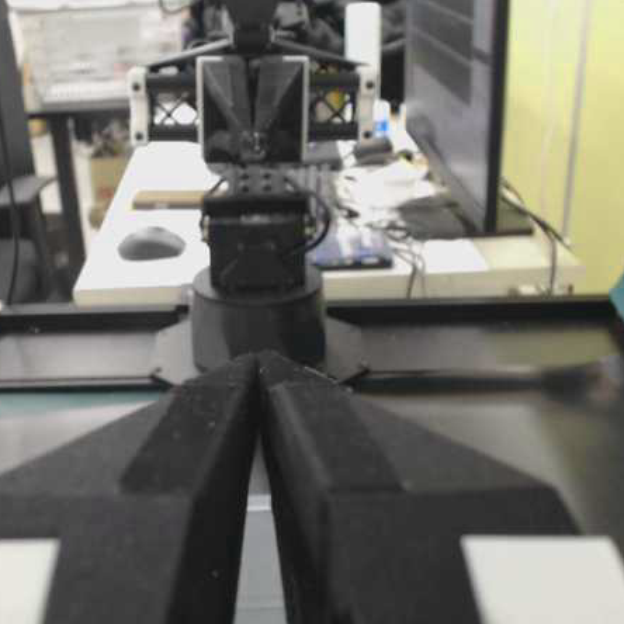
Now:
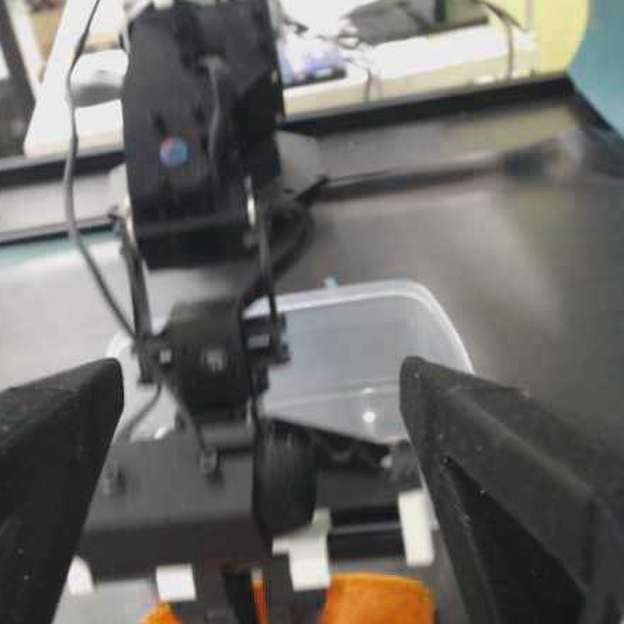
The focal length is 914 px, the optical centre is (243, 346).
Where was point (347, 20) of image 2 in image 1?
[396, 213]
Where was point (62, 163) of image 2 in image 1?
[109, 316]
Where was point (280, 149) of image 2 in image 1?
[326, 332]
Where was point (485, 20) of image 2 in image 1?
[530, 232]
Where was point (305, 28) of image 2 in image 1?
[356, 215]
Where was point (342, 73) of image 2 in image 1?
[388, 264]
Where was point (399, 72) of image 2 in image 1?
[443, 269]
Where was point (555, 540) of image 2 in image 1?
on the gripper
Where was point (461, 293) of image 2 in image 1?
hidden
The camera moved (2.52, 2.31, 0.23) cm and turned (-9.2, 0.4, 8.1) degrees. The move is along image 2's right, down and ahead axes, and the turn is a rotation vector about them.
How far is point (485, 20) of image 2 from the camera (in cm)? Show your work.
Same point in image 1: (530, 232)
Lens distortion: small
Corrected for the turn = (530, 232) rotated by (9.2, -0.4, -8.1) degrees = (503, 38)
Parallax in x = 503 - 485 = 18 px
Pixels from centre = 503 - 243 = 260 px
Depth = (focal length * move right - pixels from centre * move ahead) / parallax = (914 * 2.52 - 260 * 0.23) / 18 = (2303.28 - 59.8) / 18 = 2243.48 / 18 = 124.6 cm
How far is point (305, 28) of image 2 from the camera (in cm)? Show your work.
Same point in image 1: (356, 215)
Lens distortion: small
Corrected for the turn = (356, 215) rotated by (9.2, -0.4, -8.1) degrees = (323, 46)
Parallax in x = 323 - 305 = 18 px
Pixels from centre = 323 - 243 = 80 px
Depth = (focal length * move right - pixels from centre * move ahead) / parallax = (914 * 2.52 - 80 * 0.23) / 18 = (2303.28 - 18.4) / 18 = 2284.88 / 18 = 126.9 cm
